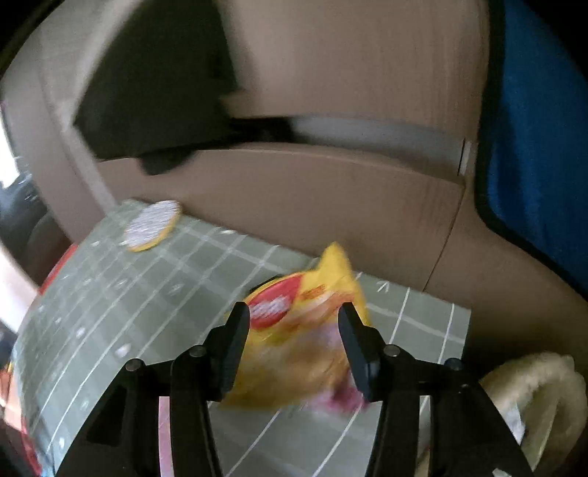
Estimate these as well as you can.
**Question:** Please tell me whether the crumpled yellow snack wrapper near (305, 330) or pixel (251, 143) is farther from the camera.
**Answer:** pixel (251, 143)

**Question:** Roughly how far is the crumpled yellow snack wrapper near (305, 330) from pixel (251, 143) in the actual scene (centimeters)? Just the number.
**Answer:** 16.1

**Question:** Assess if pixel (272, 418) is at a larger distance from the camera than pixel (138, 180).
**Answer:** No.

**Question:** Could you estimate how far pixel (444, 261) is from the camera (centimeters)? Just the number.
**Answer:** 14.6

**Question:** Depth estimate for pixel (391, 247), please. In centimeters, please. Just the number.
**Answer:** 16.8

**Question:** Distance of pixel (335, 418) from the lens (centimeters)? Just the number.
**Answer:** 12.4

